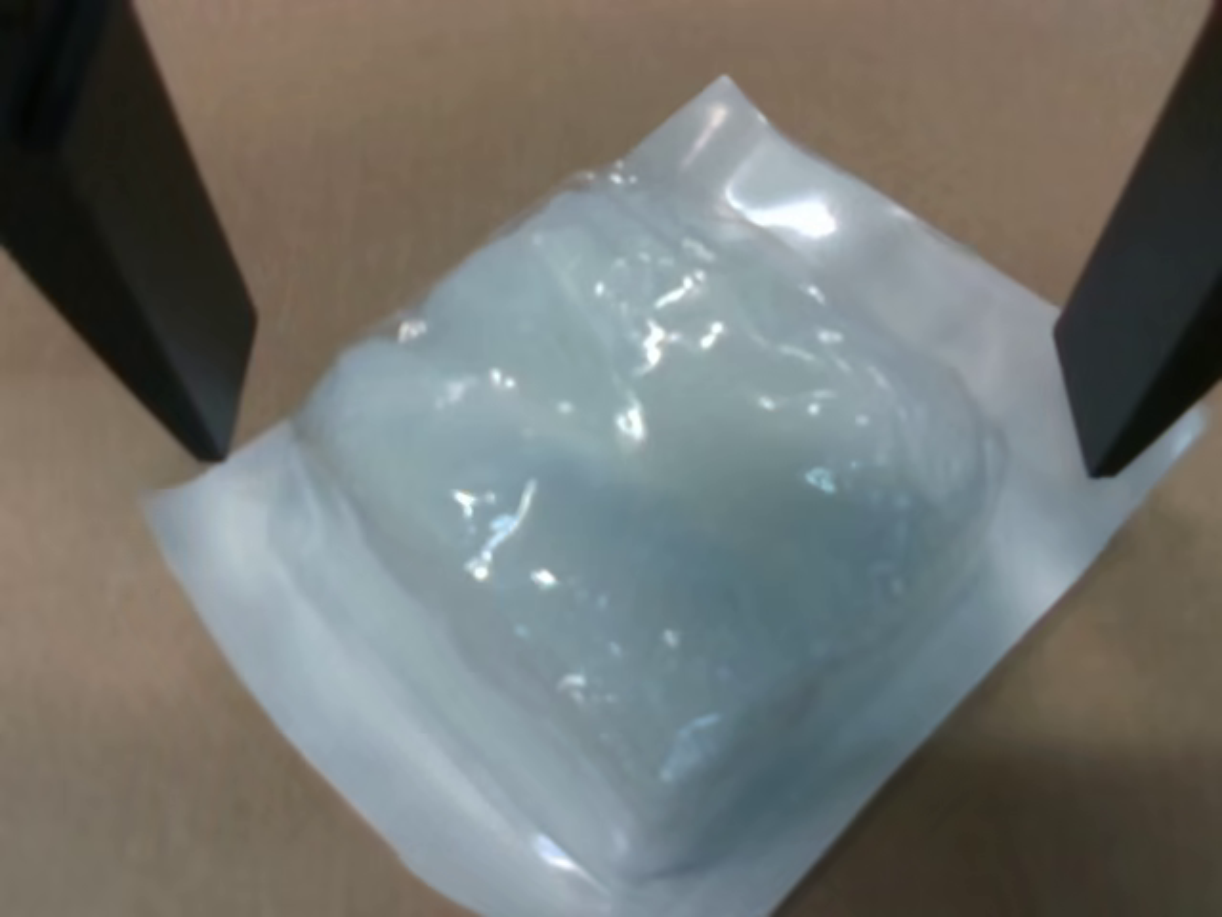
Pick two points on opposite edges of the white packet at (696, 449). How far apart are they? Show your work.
Actual size ≈ 9.3 cm
Edges: (363, 812), (911, 216)
Size in pixels = √((911 - 363)² + (812 - 216)²) = 810 px
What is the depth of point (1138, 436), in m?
0.105
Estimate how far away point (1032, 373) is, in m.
0.134
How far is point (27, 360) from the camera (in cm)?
13.3
